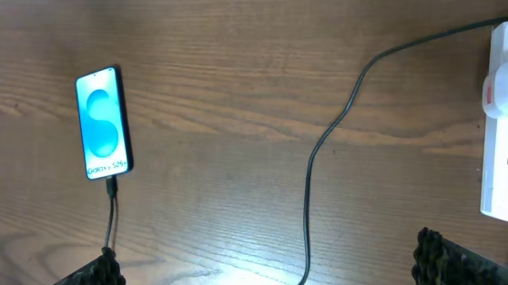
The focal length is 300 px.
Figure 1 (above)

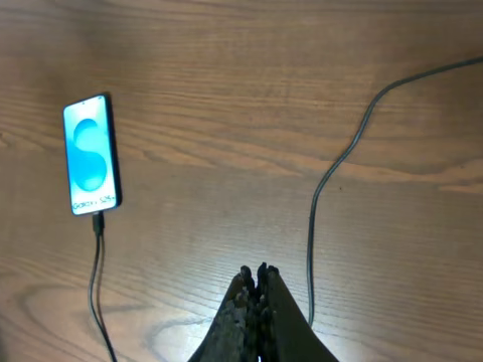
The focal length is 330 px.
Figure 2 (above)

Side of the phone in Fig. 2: left.
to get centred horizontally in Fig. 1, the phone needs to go right.
